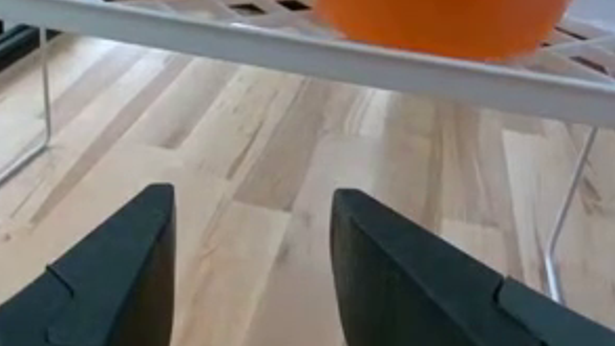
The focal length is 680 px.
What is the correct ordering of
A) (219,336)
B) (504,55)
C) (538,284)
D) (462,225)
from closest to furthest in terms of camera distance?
(504,55), (219,336), (538,284), (462,225)

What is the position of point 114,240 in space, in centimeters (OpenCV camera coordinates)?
(-2.4, 0.8, 8.1)

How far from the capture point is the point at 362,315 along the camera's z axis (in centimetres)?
9.6

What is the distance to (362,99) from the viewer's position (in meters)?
0.578

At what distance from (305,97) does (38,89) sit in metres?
0.219

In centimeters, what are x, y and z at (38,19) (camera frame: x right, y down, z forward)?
(-11.3, -6.4, 26.9)

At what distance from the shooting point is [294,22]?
0.962 feet

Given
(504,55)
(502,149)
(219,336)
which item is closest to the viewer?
(504,55)

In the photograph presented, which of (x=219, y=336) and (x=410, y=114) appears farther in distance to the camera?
(x=410, y=114)

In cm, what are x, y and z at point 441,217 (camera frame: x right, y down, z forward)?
(8.1, 2.6, 44.5)

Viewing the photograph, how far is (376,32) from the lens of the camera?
0.853ft

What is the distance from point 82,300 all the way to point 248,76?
53.5cm

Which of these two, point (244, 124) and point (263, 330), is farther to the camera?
point (244, 124)

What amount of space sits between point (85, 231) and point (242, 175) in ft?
0.381

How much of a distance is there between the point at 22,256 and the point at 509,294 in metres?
0.330

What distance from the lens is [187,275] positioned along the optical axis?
36.4cm

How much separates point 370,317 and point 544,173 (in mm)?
444

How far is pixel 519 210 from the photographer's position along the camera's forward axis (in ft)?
1.512

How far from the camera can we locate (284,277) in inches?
14.71

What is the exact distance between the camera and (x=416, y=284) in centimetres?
8.0

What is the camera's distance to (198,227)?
1.316 ft

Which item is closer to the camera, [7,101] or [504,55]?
[504,55]

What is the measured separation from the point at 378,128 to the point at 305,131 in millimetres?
59
